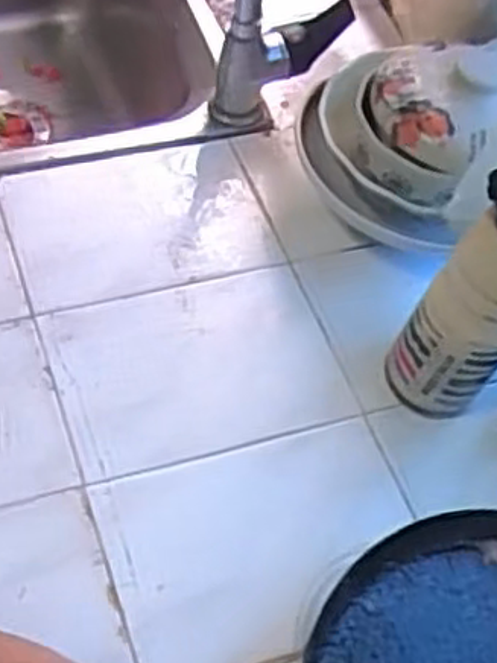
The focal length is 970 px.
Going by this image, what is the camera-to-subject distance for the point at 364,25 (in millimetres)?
996

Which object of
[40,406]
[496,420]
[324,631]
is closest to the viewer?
[324,631]

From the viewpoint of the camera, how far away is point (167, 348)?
29.81 inches

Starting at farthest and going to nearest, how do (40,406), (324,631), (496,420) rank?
(496,420) > (40,406) > (324,631)

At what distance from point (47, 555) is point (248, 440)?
6.69 inches

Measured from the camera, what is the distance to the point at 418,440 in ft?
2.580

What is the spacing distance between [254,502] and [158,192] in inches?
11.29

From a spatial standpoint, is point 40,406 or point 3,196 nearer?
point 40,406

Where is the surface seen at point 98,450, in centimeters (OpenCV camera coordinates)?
(-10.9, 8.6, 70.0)

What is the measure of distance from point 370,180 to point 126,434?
281mm

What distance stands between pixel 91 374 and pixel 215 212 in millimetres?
199

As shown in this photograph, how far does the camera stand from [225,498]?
2.321 feet

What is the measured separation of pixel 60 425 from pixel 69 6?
2.169ft

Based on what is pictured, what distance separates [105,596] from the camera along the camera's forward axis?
25.71 inches

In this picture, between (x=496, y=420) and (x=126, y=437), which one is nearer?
(x=126, y=437)

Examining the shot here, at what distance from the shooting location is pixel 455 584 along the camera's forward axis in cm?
66.5

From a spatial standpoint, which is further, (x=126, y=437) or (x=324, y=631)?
(x=126, y=437)

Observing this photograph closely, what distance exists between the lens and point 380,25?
1043 mm

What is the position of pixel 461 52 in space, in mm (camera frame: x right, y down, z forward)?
(165, -220, 784)

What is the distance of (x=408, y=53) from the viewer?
809mm

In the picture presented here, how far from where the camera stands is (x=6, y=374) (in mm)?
718

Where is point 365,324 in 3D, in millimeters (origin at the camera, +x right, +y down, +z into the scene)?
(91, -6, 793)

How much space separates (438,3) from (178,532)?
562mm
